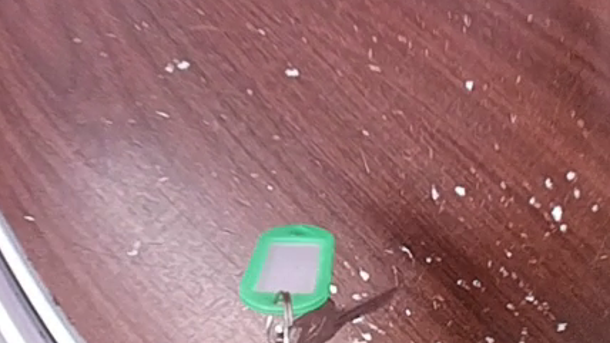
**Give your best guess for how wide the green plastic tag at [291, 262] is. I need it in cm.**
About 2.1 cm

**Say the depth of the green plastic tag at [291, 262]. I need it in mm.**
About 119 mm

